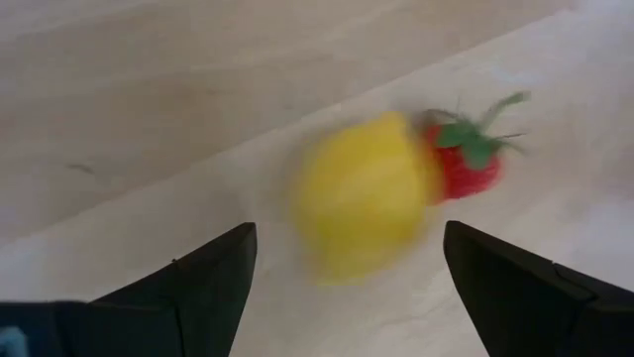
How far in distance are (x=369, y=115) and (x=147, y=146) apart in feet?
0.297

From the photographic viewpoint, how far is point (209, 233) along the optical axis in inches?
4.91

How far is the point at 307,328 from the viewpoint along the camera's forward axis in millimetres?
148

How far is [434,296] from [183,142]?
0.491 feet

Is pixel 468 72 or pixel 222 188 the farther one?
pixel 468 72

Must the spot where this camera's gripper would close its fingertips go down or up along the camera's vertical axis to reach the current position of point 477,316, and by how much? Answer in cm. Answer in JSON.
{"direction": "down", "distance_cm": 1.9}

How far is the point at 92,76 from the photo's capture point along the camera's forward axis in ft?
0.338

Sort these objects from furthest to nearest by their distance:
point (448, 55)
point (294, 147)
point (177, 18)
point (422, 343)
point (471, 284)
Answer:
point (422, 343) > point (448, 55) > point (294, 147) > point (177, 18) > point (471, 284)

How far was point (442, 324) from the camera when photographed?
182 mm

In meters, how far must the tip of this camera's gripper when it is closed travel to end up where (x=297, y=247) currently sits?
0.038

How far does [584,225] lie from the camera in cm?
22.3

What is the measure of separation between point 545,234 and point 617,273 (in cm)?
10.7

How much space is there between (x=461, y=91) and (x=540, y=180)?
0.282ft

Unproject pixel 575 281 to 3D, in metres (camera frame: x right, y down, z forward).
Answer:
(0.052, 0.020, 0.064)

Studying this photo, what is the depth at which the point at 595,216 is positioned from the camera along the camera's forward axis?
226mm

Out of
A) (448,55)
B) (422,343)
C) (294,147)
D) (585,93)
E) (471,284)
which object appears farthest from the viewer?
(585,93)

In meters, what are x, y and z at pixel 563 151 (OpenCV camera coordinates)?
(0.154, -0.018, 0.199)

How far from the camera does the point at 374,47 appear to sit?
141 millimetres

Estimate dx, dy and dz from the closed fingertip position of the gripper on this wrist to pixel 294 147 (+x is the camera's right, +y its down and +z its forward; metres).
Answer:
(-0.020, -0.032, 0.024)

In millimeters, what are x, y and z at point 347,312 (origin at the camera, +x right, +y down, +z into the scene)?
(14, 65, 156)

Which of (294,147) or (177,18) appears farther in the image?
(294,147)

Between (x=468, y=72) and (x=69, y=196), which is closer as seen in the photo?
(x=69, y=196)

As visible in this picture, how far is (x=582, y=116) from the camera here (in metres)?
0.202

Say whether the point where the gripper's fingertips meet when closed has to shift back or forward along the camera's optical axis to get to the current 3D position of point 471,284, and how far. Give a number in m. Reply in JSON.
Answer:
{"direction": "back", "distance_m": 0.020}

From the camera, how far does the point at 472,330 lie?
0.631 feet

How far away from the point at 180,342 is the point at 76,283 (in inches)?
2.98

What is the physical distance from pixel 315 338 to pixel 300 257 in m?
0.042
